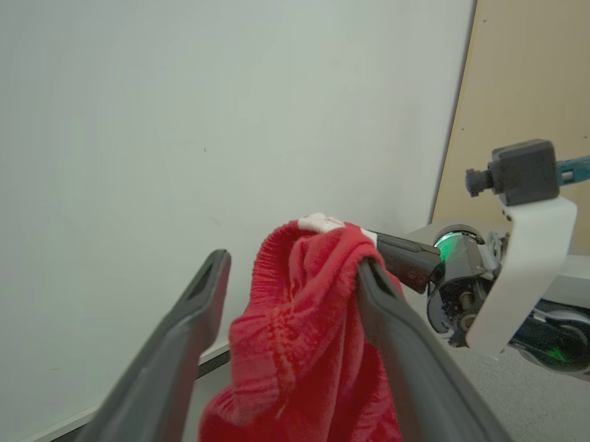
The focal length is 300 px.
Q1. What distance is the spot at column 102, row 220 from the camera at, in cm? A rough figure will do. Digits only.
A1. 54

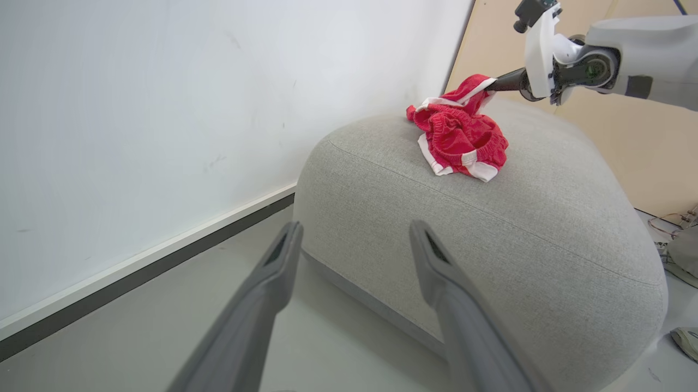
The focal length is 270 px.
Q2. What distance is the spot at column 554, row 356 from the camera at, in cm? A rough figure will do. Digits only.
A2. 33

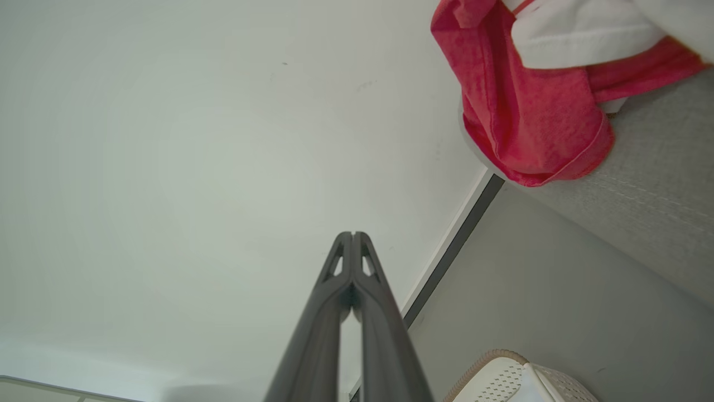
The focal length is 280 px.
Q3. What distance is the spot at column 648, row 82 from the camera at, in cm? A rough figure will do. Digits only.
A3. 13

